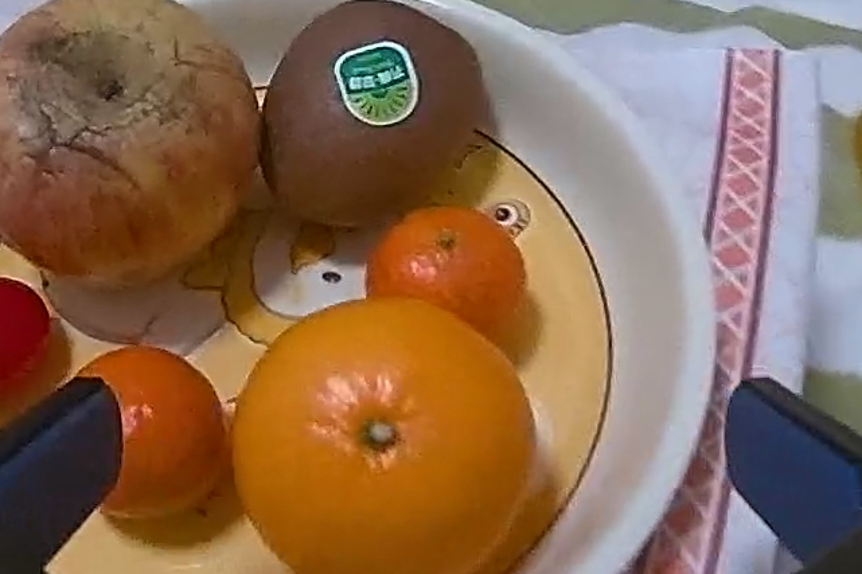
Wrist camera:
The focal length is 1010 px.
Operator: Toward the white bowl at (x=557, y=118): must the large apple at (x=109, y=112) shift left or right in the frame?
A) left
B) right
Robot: B) right
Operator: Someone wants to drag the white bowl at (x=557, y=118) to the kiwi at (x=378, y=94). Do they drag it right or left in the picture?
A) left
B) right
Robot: A) left
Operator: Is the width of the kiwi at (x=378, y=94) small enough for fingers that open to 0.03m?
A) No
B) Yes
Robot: A) No
